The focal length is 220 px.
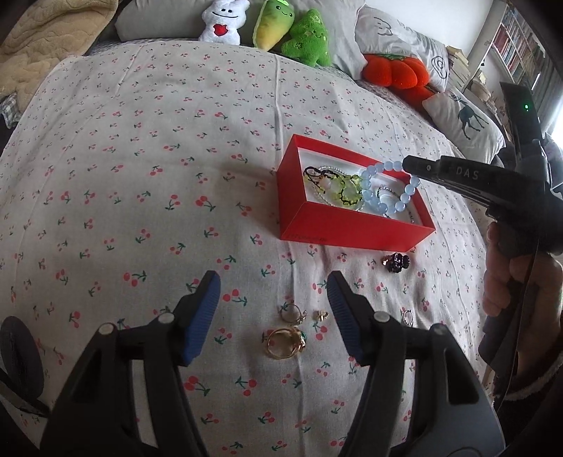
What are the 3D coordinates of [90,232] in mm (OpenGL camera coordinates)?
(-158, -10, -138)

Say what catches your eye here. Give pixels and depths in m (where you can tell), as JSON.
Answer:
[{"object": "cherry-print sheet", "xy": [148, 169], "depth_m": 0.188}, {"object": "pale blue bead bracelet", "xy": [387, 190]}, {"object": "gold ring", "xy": [283, 343]}, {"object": "smaller silver ring", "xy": [291, 313]}, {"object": "red box", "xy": [352, 225], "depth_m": 0.183}, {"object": "yellow-green bead bracelet", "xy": [347, 190]}]

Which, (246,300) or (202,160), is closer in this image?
(246,300)

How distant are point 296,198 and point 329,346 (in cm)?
12.7

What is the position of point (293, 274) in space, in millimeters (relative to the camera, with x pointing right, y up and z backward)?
(18, -45, -181)

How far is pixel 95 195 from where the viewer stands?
0.509 ft

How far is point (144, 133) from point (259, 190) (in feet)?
0.532

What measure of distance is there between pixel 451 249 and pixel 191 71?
0.555 meters

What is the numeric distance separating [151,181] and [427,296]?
0.338m

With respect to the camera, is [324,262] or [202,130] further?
[202,130]

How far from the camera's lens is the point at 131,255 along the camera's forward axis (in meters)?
0.143

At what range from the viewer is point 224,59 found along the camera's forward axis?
32.4 cm

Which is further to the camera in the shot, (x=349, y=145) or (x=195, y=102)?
(x=349, y=145)

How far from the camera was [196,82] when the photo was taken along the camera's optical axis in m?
0.296

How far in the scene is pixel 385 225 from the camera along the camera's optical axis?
0.185 metres

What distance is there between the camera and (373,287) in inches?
7.88

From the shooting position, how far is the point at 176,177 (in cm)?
19.2

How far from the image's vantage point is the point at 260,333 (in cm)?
14.7
